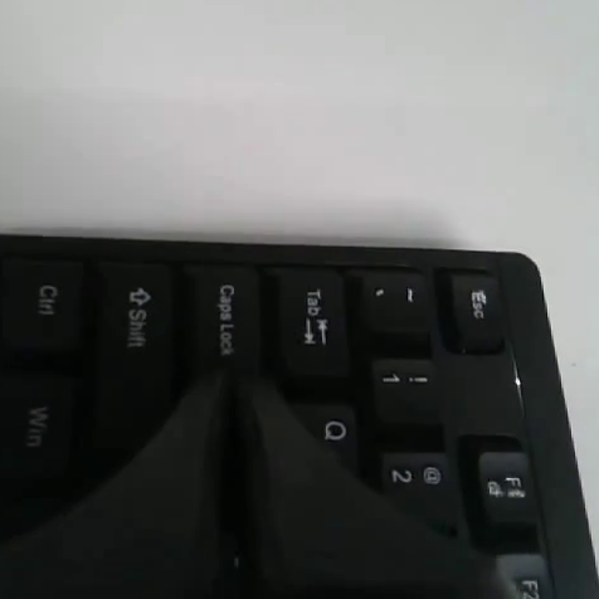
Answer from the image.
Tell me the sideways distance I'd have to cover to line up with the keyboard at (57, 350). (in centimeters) 3.5 centimeters left.
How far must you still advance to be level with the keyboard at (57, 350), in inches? 0.4 inches.
